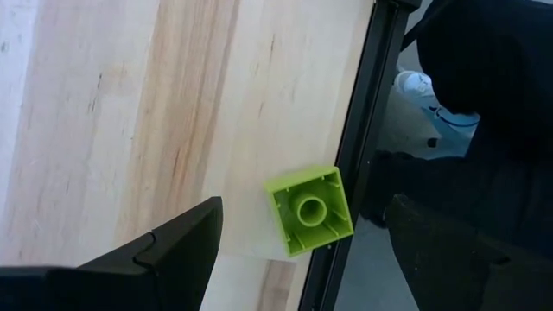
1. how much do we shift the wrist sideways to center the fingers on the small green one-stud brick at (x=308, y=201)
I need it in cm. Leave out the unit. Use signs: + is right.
0.3
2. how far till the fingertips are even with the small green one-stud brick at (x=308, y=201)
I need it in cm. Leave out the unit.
1.9
